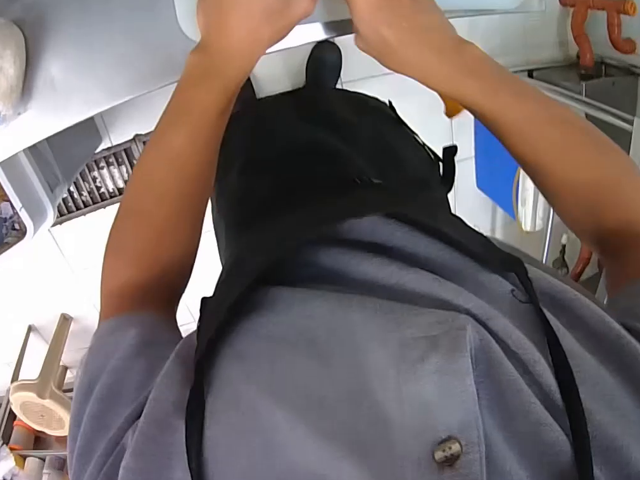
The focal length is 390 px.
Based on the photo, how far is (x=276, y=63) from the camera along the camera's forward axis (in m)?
1.152

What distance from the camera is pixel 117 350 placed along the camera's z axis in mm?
228

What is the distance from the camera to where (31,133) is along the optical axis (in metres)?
0.341

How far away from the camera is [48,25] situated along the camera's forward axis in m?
0.297

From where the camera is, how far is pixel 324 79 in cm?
116.7

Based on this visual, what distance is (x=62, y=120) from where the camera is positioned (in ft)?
1.129

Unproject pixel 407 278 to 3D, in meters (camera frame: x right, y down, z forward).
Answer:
(0.050, 0.022, 0.218)

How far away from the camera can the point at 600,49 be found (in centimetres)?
113.0

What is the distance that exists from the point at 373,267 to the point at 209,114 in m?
0.162

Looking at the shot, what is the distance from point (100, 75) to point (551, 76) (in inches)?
63.54

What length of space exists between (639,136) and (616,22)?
83.3 centimetres

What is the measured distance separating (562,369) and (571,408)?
0.020 m

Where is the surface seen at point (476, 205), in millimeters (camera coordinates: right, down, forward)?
(692, -147, 1614)

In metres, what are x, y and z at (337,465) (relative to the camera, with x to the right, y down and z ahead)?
(0.007, 0.096, 0.145)

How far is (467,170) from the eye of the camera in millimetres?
1526

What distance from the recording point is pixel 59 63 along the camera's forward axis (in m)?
0.319
